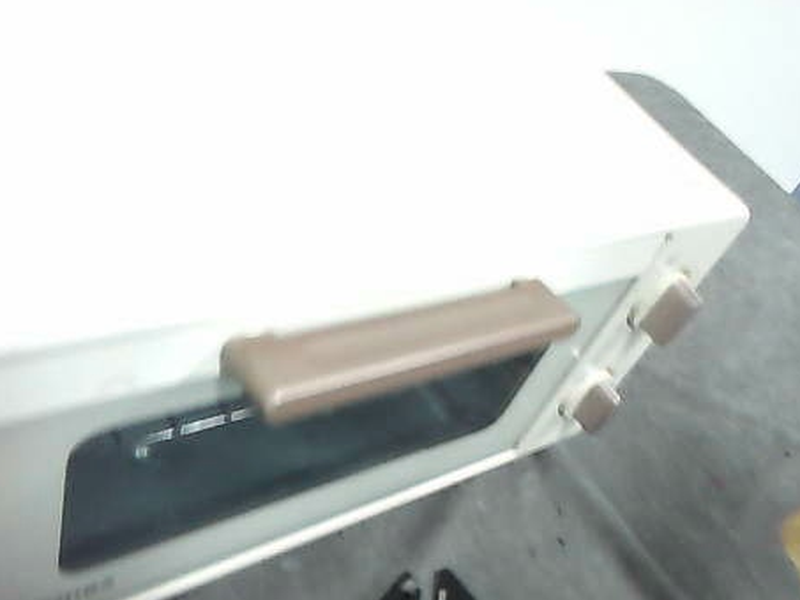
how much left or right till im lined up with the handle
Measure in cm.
left: 1.0 cm

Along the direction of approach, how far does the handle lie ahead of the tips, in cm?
13.3 cm

